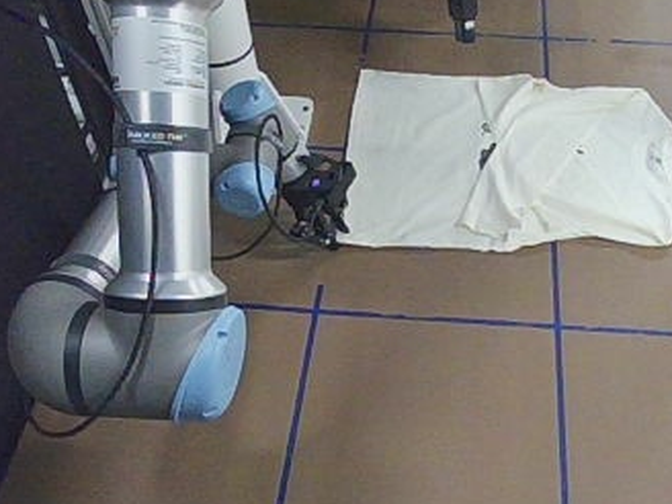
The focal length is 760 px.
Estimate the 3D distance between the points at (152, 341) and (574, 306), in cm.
75.8
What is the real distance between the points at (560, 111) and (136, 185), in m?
1.066
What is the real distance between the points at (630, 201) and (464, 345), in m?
0.450
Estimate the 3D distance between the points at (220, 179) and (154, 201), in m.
0.340
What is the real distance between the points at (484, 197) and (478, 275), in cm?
18.2
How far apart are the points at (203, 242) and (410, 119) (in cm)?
89.5
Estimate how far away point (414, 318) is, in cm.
124.2
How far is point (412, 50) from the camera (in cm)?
167.2
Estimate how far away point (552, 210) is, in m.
1.380
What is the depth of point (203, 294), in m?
0.715
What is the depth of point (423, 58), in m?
1.646
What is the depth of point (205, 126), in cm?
71.0
